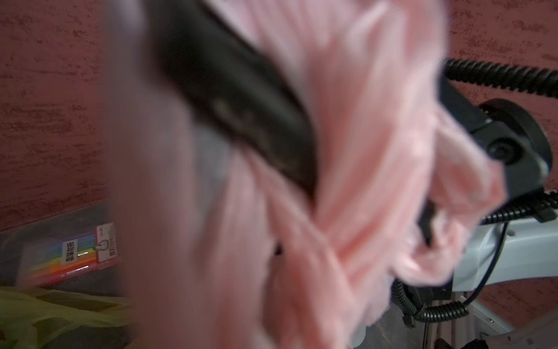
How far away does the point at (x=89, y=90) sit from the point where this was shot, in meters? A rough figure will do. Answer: Around 0.37 meters.
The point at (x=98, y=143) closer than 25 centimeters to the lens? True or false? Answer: False
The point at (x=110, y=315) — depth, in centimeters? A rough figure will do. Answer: Roughly 30 centimeters from the viewpoint.
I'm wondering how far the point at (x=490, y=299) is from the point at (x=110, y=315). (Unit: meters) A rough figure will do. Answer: Around 0.87 meters, point to point.
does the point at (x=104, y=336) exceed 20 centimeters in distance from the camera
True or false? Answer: True
